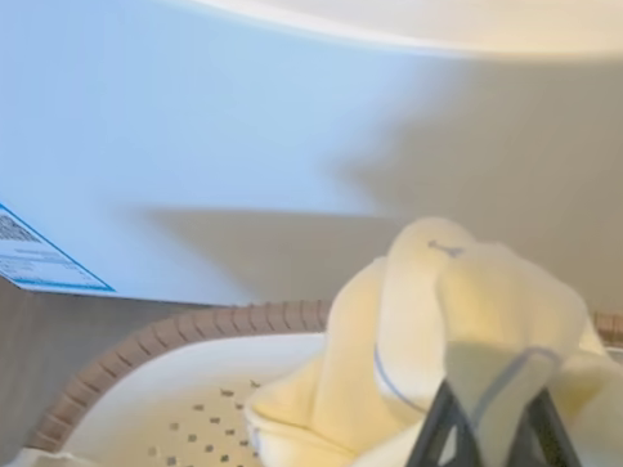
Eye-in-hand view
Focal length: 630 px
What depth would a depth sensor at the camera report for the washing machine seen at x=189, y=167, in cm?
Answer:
27.4
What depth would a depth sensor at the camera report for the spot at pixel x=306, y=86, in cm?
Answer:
21.1
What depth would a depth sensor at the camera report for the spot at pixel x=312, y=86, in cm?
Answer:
21.0
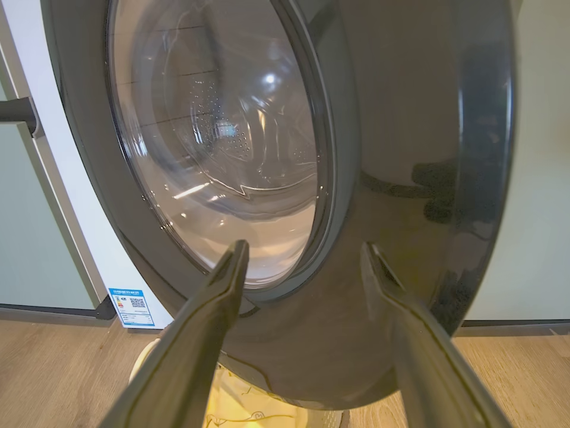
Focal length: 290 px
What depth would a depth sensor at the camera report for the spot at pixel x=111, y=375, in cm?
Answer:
58.9
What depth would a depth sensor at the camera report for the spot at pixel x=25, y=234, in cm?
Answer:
51.5
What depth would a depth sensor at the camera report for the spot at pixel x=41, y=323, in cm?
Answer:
69.9
